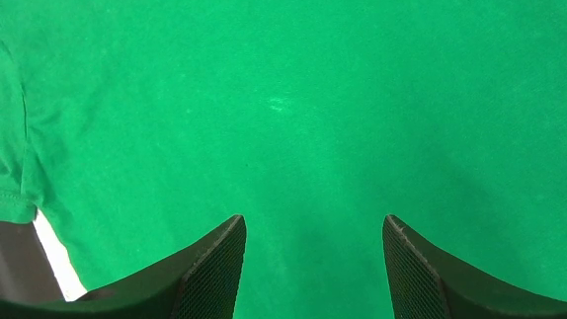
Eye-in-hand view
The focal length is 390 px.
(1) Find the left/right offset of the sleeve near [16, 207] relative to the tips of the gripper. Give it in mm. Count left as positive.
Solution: 238
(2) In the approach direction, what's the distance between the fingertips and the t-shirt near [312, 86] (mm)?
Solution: 108
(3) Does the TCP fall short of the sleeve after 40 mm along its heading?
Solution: Yes
